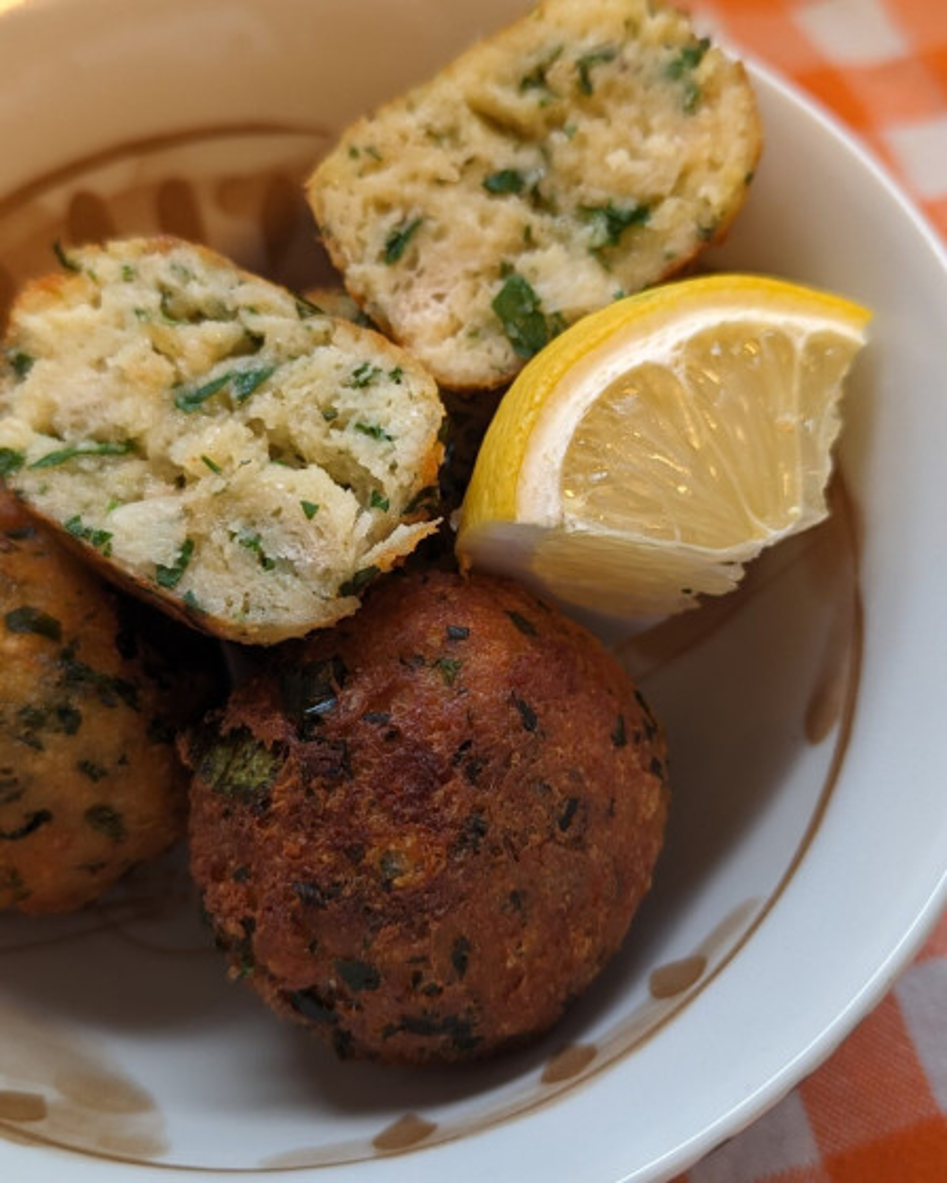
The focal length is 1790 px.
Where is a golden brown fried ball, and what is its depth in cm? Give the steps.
Location: (430, 818)
Opposite edges: (277, 1008), (582, 632)
Apparent size = √((582 - 277)² + (1008 - 632)²) = 484 px
Physical size ≈ 4.4 cm
Depth = focal length · physical size / apparent size = 1790 · 4.4 / 484 = 16.3 cm
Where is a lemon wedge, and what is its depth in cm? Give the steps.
Location: (664, 444)
Opposite edges: (466, 567), (863, 309)
Apparent size = √((863 - 466)² + (567 - 309)²) = 473 px
Physical size ≈ 4.5 cm
Depth = focal length · physical size / apparent size = 1790 · 4.5 / 473 = 17.0 cm
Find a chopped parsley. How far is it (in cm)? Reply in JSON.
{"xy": [237, 765], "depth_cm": 16.7}
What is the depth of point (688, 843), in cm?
18.5
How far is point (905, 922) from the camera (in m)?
0.152
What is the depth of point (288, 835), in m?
0.163
